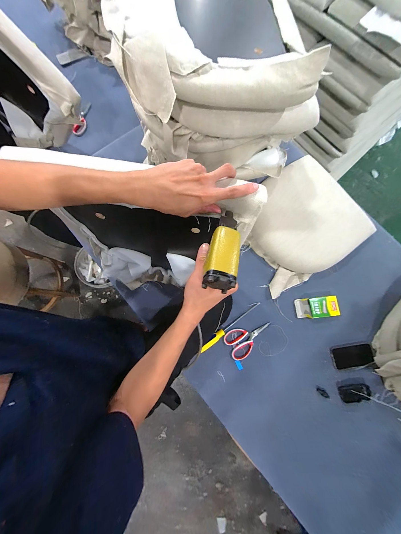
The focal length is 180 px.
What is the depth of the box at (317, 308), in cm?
70.6
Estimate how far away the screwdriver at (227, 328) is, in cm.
68.1
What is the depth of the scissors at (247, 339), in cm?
68.2
